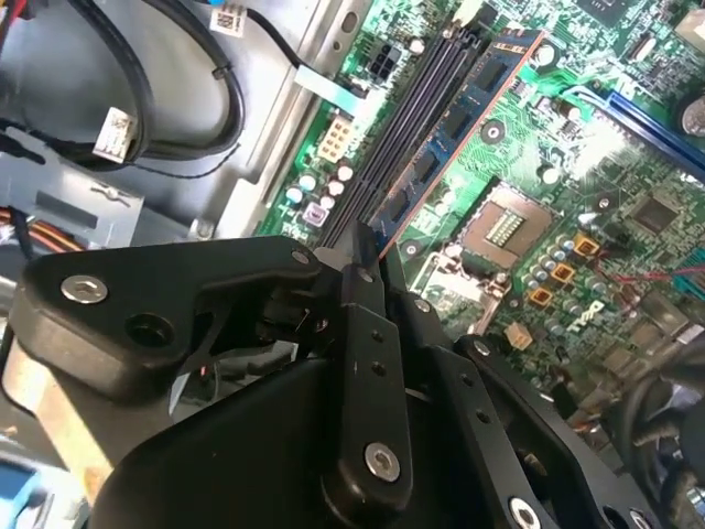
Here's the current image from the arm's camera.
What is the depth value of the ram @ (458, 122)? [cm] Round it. 14 cm
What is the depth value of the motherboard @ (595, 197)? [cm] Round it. 23 cm
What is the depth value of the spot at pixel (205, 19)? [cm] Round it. 20 cm
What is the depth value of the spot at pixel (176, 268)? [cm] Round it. 8 cm
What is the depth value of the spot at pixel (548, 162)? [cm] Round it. 22 cm
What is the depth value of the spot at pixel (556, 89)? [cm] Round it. 21 cm
